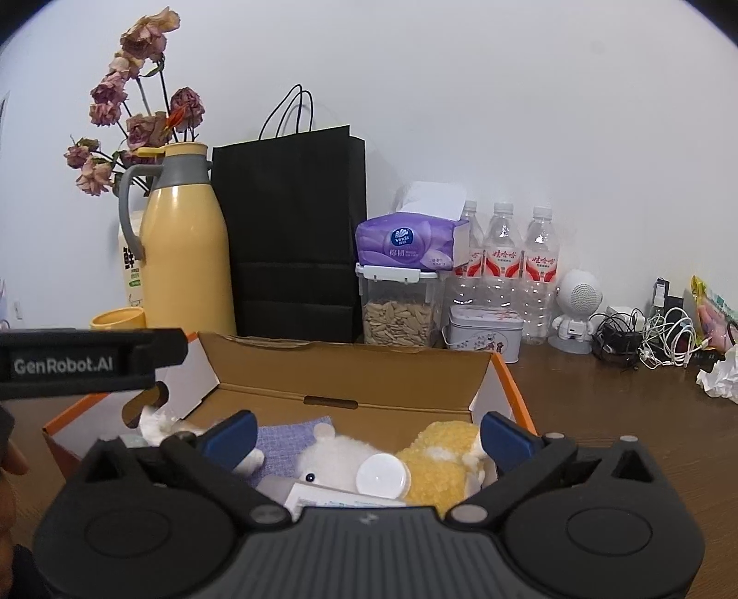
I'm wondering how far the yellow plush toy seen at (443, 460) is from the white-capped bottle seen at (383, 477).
3.9 cm
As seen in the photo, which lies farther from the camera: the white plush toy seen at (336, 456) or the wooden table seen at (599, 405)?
the wooden table
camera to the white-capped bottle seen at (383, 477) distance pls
17.1 cm
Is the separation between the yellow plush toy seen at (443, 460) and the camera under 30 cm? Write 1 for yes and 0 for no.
1
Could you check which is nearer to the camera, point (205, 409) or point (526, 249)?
point (205, 409)
